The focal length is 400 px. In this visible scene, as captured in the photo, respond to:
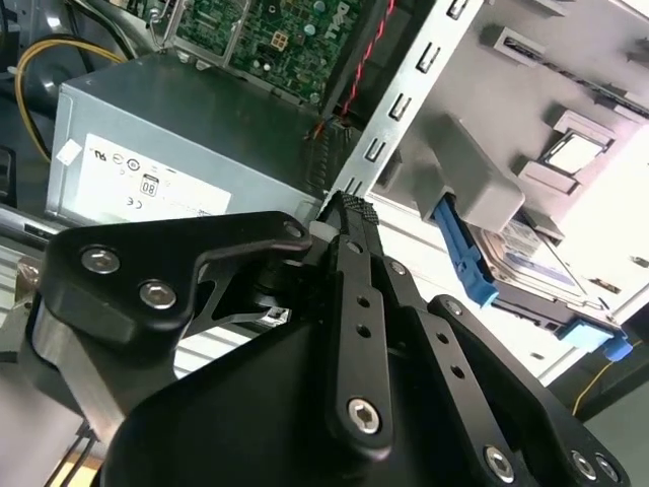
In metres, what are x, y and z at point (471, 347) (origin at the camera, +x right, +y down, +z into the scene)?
(0.039, 0.028, 0.106)

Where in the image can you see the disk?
(530, 256)

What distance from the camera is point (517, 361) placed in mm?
103

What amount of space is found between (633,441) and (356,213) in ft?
6.902

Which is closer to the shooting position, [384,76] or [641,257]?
[384,76]

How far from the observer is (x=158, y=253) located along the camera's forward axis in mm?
82

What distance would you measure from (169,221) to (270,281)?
0.100 feet

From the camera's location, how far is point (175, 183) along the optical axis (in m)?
0.215

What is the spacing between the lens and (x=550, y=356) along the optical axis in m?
0.496

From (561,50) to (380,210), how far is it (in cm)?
19.5

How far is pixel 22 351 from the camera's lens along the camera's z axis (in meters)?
0.081

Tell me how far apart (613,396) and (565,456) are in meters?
2.165

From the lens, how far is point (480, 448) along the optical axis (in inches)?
2.56

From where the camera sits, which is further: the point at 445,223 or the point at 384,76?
the point at 445,223

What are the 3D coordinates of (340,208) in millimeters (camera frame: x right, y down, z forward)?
(7, -13, 156)

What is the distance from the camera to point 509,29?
0.282m

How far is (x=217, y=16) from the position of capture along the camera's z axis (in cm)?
29.4

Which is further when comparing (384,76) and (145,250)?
(384,76)
